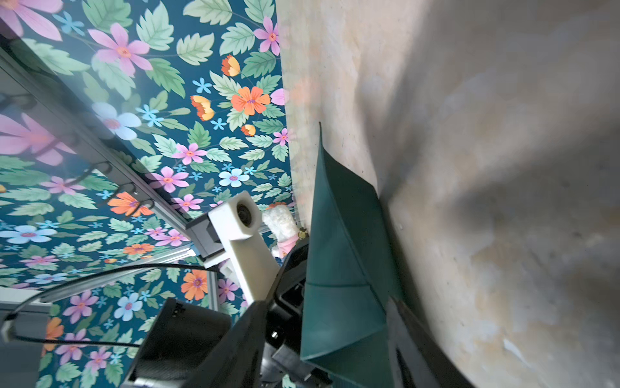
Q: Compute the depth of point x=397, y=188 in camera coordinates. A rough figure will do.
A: 6 in
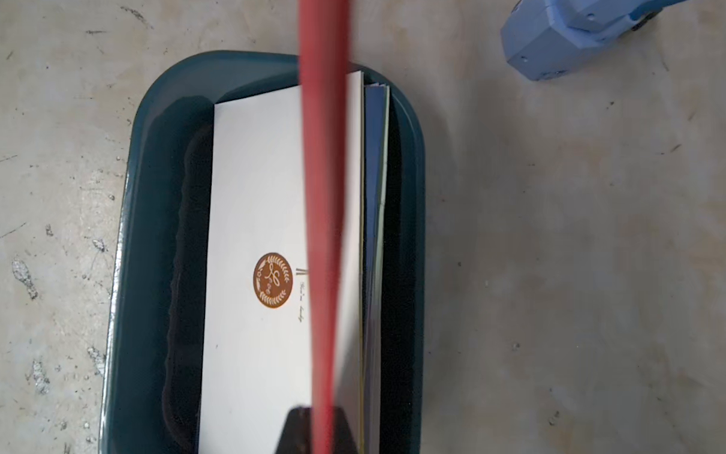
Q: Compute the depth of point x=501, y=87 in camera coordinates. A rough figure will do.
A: 13 in
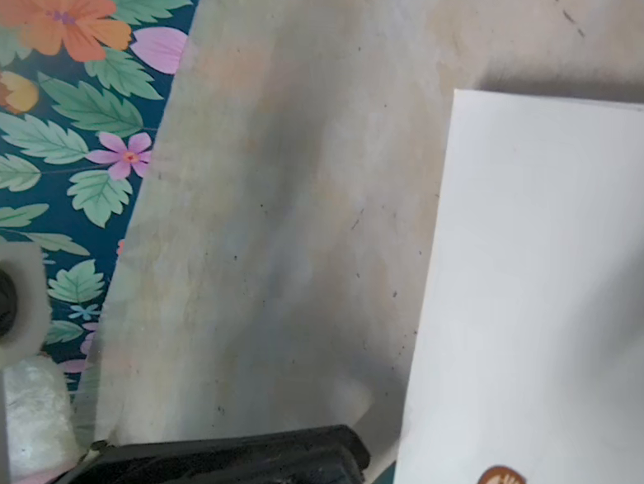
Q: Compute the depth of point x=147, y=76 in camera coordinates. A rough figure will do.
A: 23 in
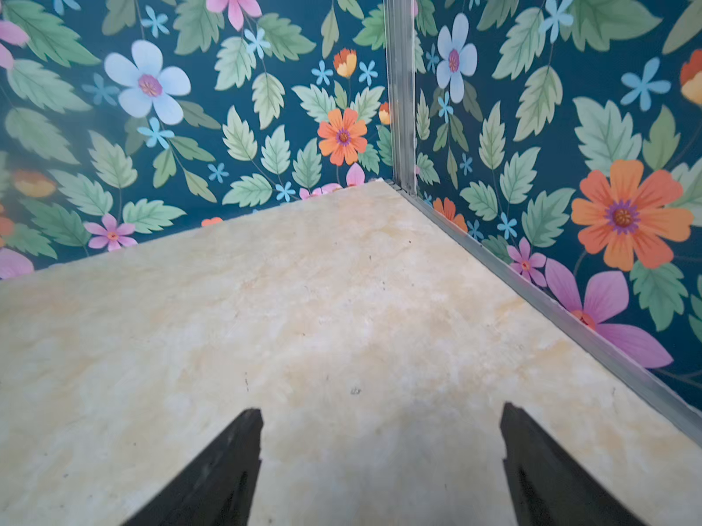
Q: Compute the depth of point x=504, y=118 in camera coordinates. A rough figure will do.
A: 13 in
